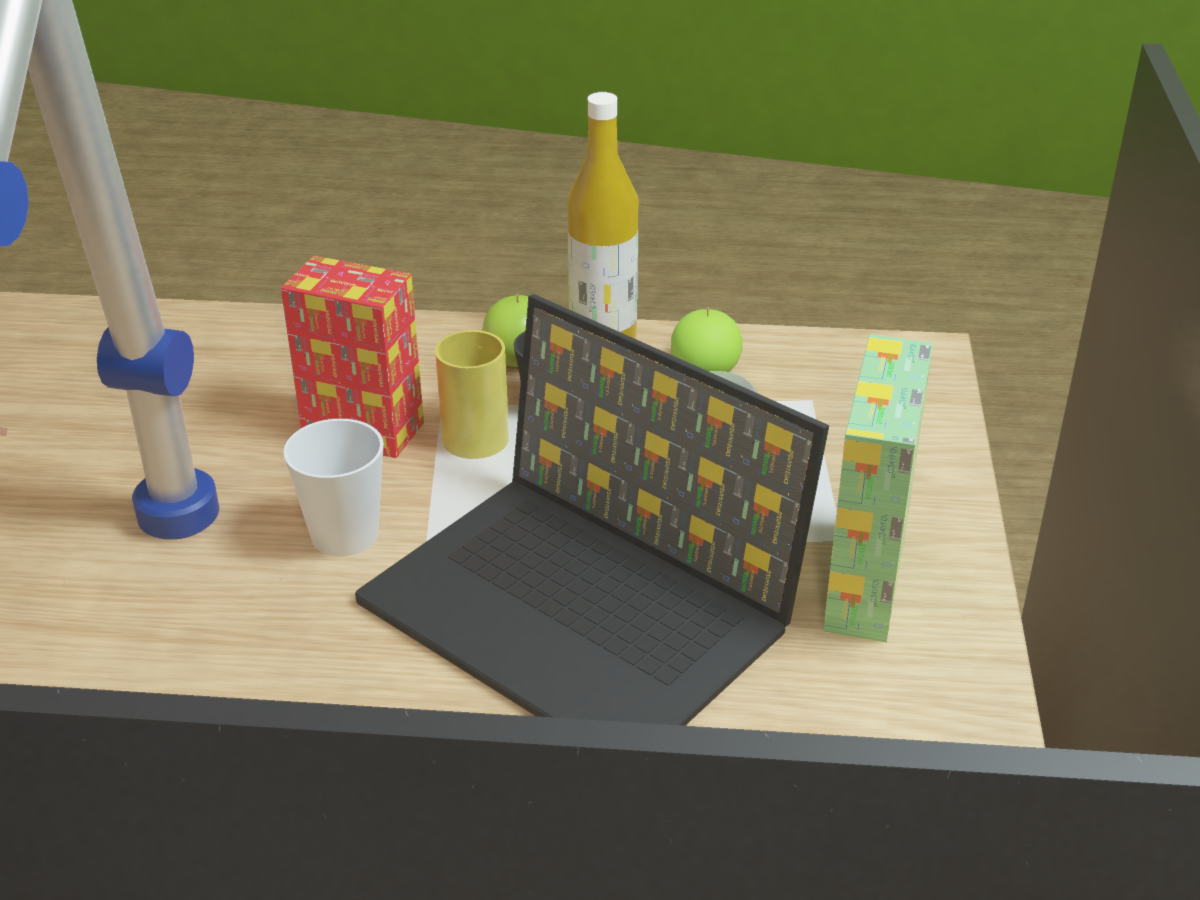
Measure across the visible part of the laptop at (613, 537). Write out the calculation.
Physical size ≈ 33.0 cm
Edge pixels: (516, 703), (710, 372)
Size in the image = √((710 − 516)² + (703 − 372)²) = 384 px
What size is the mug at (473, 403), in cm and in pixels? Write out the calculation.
Physical size ≈ 13.1 cm
Edge pixels: (468, 330), (477, 458)
Size in the image = √((477 − 468)² + (458 − 330)²) = 128 px
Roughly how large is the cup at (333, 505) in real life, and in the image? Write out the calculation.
Physical size ≈ 12.9 cm
Edge pixels: (333, 419), (333, 555)
Size in the image = 555 − 419 = 136 px
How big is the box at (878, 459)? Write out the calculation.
Physical size ≈ 26.7 cm
Edge pixels: (853, 636), (896, 338)
Size in the image = √((896 − 853)² + (636 − 338)²) = 301 px
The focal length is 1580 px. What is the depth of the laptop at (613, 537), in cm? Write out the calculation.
Distance from the camera = focal length × physical size / size in the image = 1580 × 33.0 / 384 = 135.8 cm
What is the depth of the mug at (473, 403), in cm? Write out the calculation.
Distance from the camera = focal length × physical size / size in the image = 1580 × 13.1 / 128 = 161.7 cm
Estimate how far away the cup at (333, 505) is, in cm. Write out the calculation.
Distance from the camera = focal length × physical size / size in the image = 1580 × 12.9 / 136 = 149.9 cm
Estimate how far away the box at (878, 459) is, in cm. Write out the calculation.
Distance from the camera = focal length × physical size / size in the image = 1580 × 26.7 / 301 = 140.2 cm
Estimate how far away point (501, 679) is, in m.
1.355
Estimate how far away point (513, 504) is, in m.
1.548
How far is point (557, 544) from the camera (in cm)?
149.7
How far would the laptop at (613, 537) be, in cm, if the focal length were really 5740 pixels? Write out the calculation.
Distance from the camera = focal length × physical size / size in the image = 5740 × 33.0 / 384 = 493.3 cm
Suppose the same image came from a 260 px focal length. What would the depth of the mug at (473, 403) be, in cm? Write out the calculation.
Distance from the camera = focal length × physical size / size in the image = 260 × 13.1 / 128 = 26.6 cm
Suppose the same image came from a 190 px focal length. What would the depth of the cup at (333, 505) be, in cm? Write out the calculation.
Distance from the camera = focal length × physical size / size in the image = 190 × 12.9 / 136 = 18.0 cm
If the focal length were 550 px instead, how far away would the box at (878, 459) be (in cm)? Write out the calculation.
Distance from the camera = focal length × physical size / size in the image = 550 × 26.7 / 301 = 48.8 cm
